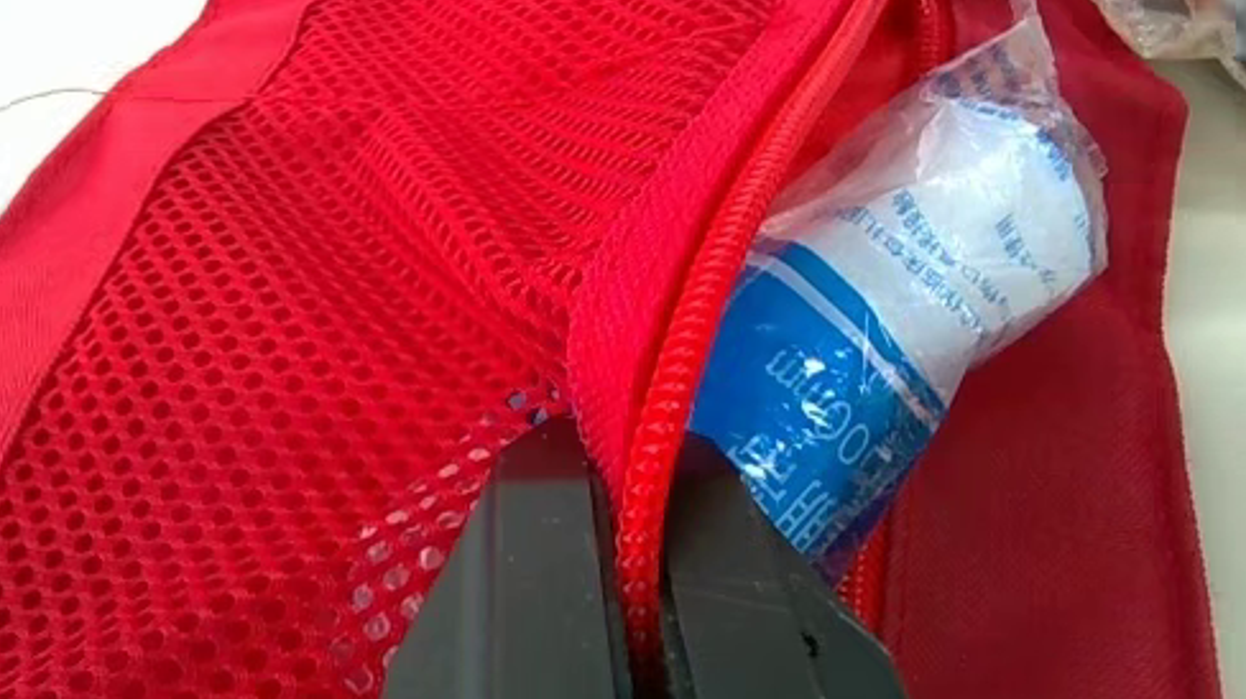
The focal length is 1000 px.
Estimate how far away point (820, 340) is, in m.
0.110
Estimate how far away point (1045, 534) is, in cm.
12.3
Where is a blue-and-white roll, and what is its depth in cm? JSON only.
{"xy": [887, 335], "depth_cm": 11.3}
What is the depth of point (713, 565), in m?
0.065
